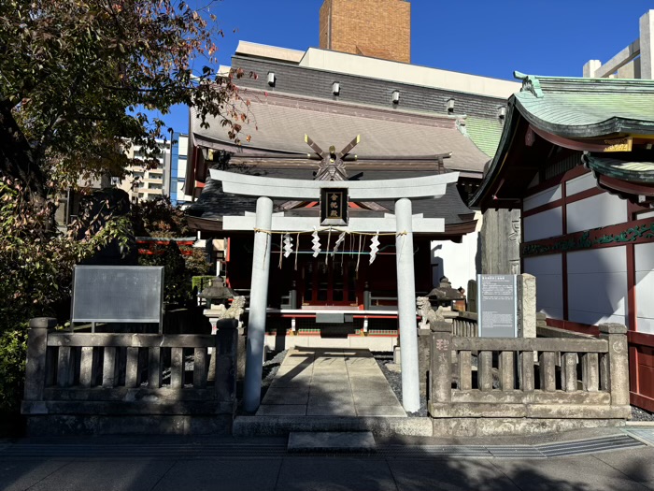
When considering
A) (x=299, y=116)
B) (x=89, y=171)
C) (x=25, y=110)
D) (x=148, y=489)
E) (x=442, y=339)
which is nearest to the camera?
(x=148, y=489)

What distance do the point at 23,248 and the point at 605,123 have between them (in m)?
8.34

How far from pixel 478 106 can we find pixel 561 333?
57.5 feet

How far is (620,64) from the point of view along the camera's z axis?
54.1 ft

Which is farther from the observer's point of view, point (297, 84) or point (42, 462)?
point (297, 84)

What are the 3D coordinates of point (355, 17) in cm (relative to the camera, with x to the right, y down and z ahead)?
(201, -1607, 3147)

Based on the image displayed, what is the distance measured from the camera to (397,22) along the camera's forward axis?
106ft

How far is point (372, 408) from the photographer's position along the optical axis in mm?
7004

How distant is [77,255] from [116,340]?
1790mm

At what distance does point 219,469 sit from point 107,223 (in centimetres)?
432

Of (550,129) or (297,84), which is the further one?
(297,84)

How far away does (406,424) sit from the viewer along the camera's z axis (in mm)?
6395

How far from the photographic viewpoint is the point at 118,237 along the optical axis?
24.8ft

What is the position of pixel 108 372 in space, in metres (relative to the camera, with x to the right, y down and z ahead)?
(-3.12, 1.82, 6.39)

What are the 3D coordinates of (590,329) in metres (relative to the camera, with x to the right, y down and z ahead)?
(4.78, 1.52, 8.09)

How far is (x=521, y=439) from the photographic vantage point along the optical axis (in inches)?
242

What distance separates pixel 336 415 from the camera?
6625 mm

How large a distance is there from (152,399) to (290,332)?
6678 mm

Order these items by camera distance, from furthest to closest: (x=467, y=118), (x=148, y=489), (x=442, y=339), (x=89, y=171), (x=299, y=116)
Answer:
(x=467, y=118) > (x=299, y=116) > (x=89, y=171) > (x=442, y=339) > (x=148, y=489)

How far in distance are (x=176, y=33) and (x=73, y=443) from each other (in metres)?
7.07

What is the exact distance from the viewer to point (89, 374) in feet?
21.0

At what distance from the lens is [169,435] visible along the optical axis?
6250 mm

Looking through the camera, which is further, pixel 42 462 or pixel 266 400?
pixel 266 400
